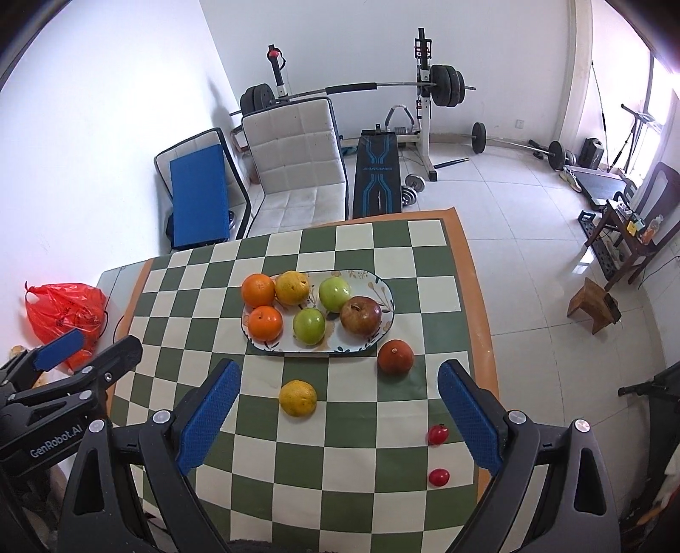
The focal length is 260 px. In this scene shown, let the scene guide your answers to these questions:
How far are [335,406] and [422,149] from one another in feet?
6.477

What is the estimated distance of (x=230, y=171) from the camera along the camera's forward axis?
103.2cm

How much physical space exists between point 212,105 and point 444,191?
5.679ft

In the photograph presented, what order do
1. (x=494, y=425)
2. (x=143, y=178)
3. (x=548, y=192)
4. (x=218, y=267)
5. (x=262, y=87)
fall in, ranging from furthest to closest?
(x=548, y=192) → (x=262, y=87) → (x=143, y=178) → (x=218, y=267) → (x=494, y=425)

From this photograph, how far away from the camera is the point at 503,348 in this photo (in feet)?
3.323

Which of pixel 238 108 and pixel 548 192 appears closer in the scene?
pixel 548 192

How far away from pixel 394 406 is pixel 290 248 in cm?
37.9

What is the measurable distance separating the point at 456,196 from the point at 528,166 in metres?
1.001

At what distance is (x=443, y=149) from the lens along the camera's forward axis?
73.71 inches

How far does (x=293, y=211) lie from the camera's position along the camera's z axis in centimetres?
106.8

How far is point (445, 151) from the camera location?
6.084 feet

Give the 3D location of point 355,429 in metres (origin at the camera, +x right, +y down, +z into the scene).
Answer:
(0.027, 0.210, 0.354)

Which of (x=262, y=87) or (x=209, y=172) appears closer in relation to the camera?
(x=209, y=172)

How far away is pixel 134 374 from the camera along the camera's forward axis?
0.455 m

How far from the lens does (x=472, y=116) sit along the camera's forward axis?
1667 millimetres

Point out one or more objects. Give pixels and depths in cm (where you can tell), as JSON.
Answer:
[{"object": "yellow citrus", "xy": [292, 287], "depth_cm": 42.8}, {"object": "dark orange fruit", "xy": [396, 357], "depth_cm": 35.2}, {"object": "oval patterned plate", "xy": [385, 287], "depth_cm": 44.0}, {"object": "white chair", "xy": [298, 162], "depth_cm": 103.6}, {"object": "brown-red apple", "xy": [360, 315], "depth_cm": 38.1}, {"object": "red plastic bag", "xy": [66, 309]}]

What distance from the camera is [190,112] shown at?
1.141 metres

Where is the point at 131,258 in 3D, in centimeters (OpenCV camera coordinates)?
(-88.5, -12.8, 86.7)
